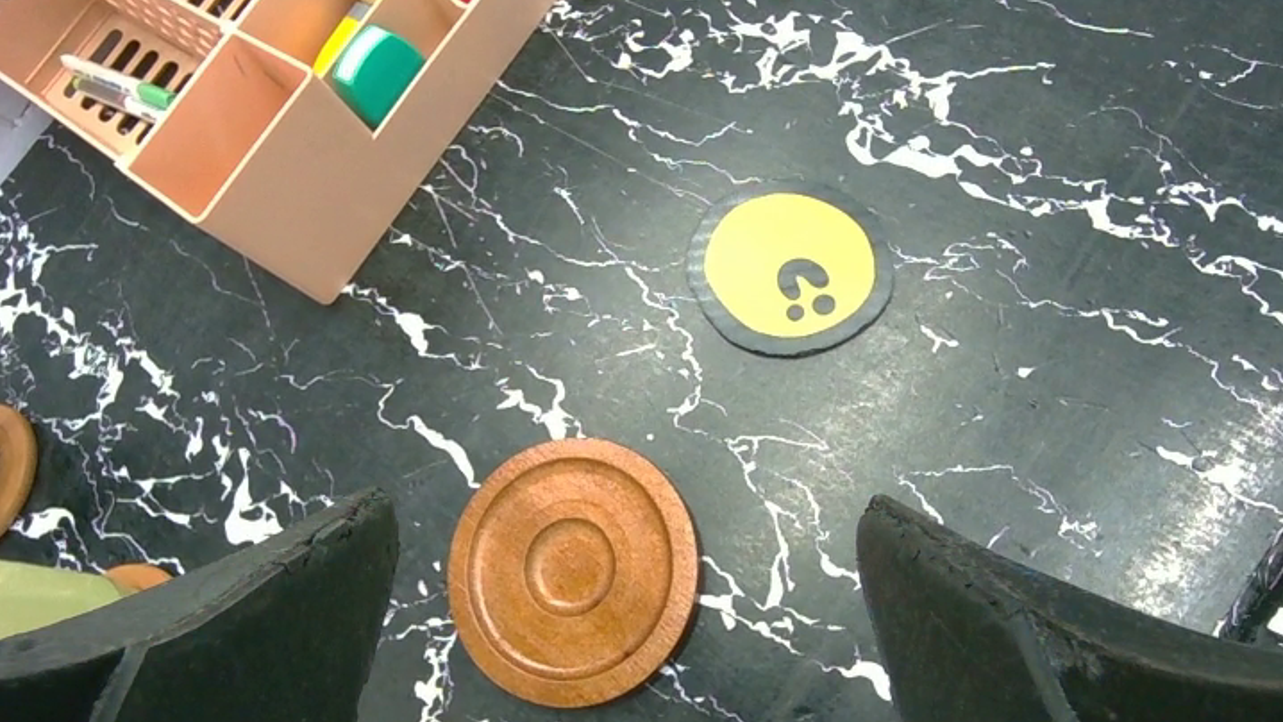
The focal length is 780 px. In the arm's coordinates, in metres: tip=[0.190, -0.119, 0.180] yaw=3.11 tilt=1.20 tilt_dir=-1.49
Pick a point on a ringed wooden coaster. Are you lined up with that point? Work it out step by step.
Ringed wooden coaster: at (574, 544)
Going straight down, the gripper lands at: (741, 582)
Offset right in the picture ≈ -0.070 m
Offset up in the picture ≈ 0.018 m
Picture right, in the arm's axes = (cos(yaw), sin(yaw)) = (cos(3.11), sin(3.11)) = (-1.000, 0.032)
Picture up, in the arm's axes = (-sin(yaw), cos(yaw)) = (-0.032, -1.000)
Move = offset right × picture right + offset up × picture up = -0.070 × (-1.000, 0.032) + 0.018 × (-0.032, -1.000) = (0.069, -0.020) m
Target = tip + move = (0.190, -0.119) + (0.069, -0.020) = (0.259, -0.139) m
Length of the move = √(0.069² + (-0.020)²) = 0.072 m
Lined up (within 0.02 m)? 0.072 ≥ 0.02, so no
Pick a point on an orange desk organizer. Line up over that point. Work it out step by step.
Orange desk organizer: at (263, 163)
Going straight down, the gripper lands at: (741, 582)
Offset right in the picture ≈ -0.192 m
Offset up in the picture ≈ 0.176 m
Picture right, in the arm's axes = (cos(yaw), sin(yaw)) = (cos(3.11), sin(3.11)) = (-1.000, 0.032)
Picture up, in the arm's axes = (-sin(yaw), cos(yaw)) = (-0.032, -1.000)
Move = offset right × picture right + offset up × picture up = -0.192 × (-1.000, 0.032) + 0.176 × (-0.032, -1.000) = (0.186, -0.182) m
Target = tip + move = (0.190, -0.119) + (0.186, -0.182) = (0.376, -0.301) m
Length of the move = √(0.186² + (-0.182)²) = 0.260 m
Lined up before moving (within 0.02 m)? 0.260 ≥ 0.02, so no
